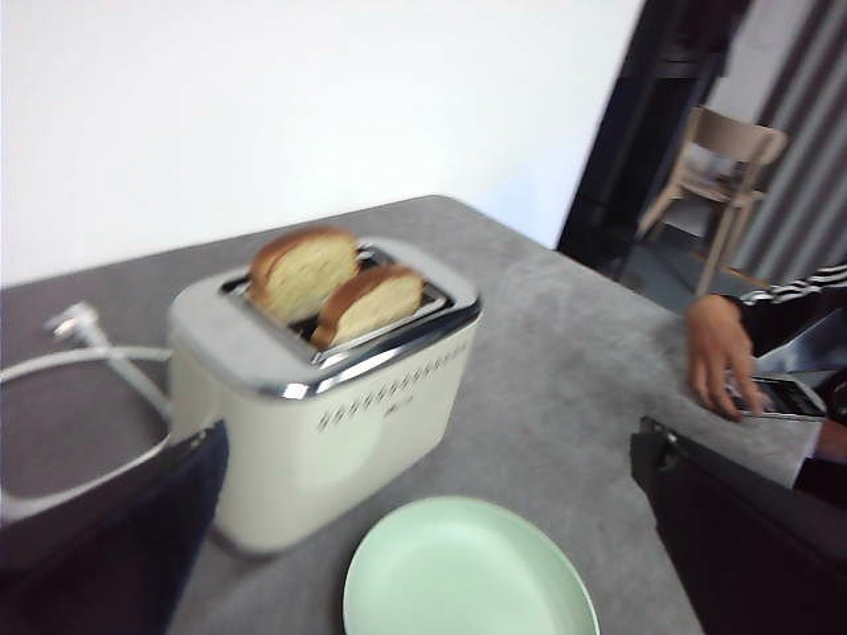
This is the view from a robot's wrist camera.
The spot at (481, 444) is zero inches above the table.
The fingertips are fourteen inches off the table.
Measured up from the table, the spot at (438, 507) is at one inch.
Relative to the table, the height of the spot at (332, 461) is four inches.
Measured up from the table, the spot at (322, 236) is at nine inches.
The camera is eighteen inches above the table.
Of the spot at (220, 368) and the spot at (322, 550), the spot at (220, 368) is higher.
